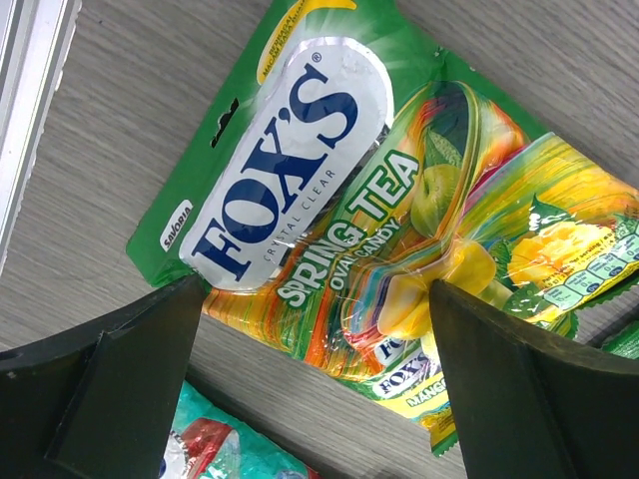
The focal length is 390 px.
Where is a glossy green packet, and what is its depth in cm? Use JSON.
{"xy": [340, 104], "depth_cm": 11.3}
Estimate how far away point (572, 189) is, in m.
0.121
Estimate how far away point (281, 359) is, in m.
0.185
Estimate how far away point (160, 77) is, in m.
0.139
